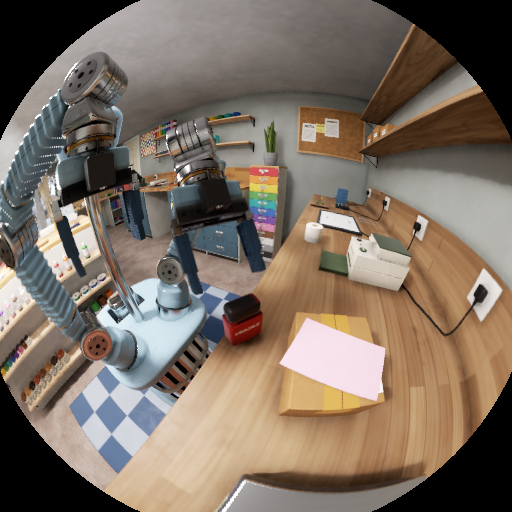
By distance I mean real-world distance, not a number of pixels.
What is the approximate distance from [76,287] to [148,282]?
605 mm

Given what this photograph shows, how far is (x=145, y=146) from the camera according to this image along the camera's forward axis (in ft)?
7.298

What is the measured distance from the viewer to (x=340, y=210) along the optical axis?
1.027 m

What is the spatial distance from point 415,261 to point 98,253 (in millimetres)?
1620

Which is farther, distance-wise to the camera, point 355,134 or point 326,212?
point 355,134

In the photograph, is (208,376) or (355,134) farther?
(355,134)

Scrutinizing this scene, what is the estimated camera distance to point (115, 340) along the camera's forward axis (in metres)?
0.336

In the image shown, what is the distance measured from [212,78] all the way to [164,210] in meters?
2.087

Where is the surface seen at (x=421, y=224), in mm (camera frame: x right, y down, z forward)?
(644, -123, 425)

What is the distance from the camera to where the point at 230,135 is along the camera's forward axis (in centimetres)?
171.4

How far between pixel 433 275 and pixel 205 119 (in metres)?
0.717

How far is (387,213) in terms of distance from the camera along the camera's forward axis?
0.814 metres

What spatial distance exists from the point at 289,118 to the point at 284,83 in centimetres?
42.2

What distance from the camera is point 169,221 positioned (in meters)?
2.605

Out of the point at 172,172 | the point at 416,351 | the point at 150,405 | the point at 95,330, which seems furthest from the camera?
the point at 172,172

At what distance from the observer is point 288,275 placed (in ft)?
1.321

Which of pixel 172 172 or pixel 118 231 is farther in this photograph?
pixel 118 231

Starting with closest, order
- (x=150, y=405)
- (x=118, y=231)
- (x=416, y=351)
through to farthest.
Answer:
1. (x=416, y=351)
2. (x=150, y=405)
3. (x=118, y=231)

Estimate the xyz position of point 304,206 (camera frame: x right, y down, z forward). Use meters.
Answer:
(0.555, -0.566, 1.828)

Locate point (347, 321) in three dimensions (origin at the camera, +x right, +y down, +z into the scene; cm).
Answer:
(12.6, 9.0, 19.7)

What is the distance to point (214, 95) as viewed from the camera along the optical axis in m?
1.321

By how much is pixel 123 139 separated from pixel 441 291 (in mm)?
4757

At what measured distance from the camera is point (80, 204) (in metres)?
2.270
